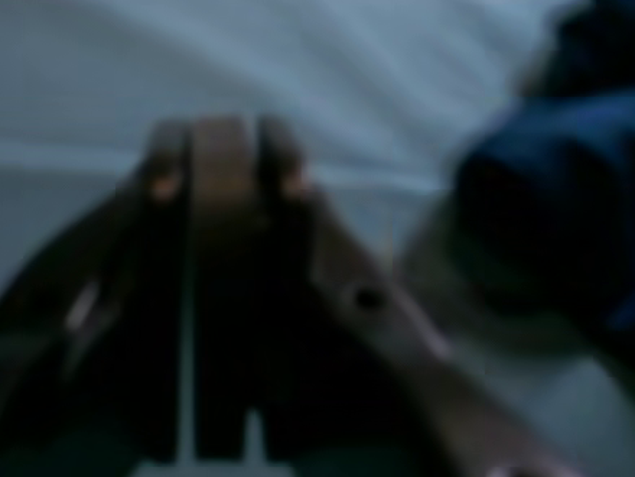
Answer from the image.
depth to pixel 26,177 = 21.2 cm
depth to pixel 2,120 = 21.8 cm
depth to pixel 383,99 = 29.3 cm
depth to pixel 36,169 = 21.5 cm
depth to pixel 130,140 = 23.3 cm
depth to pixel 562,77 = 32.1 cm
